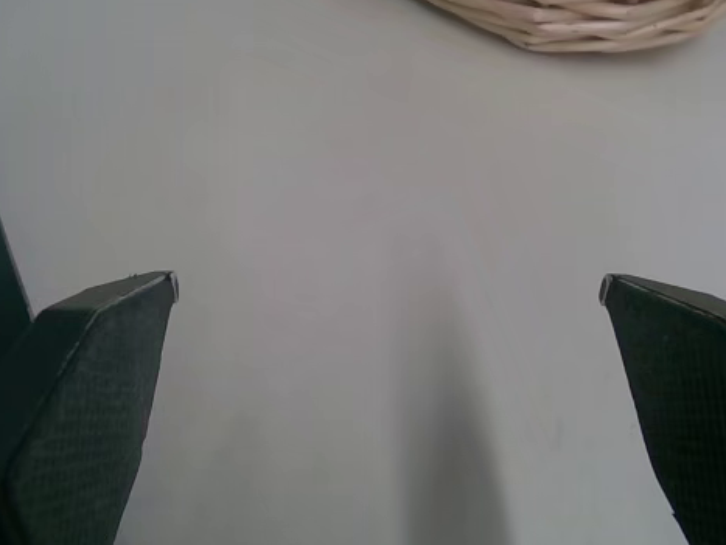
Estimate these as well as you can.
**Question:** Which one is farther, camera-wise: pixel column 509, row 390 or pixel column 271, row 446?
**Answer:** pixel column 509, row 390

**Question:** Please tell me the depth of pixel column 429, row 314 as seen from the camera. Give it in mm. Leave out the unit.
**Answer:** 155

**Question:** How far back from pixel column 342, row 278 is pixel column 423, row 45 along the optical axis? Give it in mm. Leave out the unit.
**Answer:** 73

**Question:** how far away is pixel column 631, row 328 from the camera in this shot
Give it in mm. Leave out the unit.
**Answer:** 95

